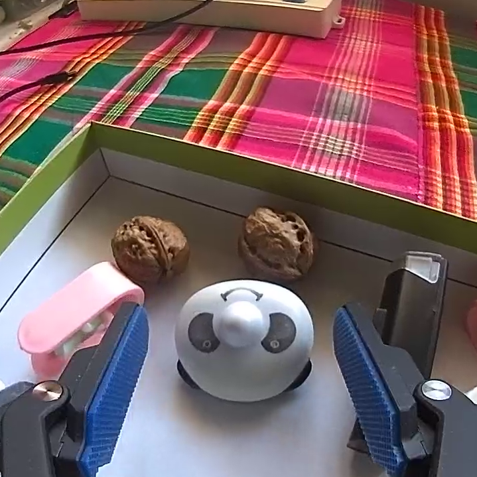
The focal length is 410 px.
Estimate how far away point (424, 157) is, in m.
0.202
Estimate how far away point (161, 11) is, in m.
0.334
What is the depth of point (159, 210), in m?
0.185
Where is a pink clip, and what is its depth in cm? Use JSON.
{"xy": [72, 321], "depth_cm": 12.5}
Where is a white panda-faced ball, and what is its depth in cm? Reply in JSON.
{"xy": [241, 336], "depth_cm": 12.1}
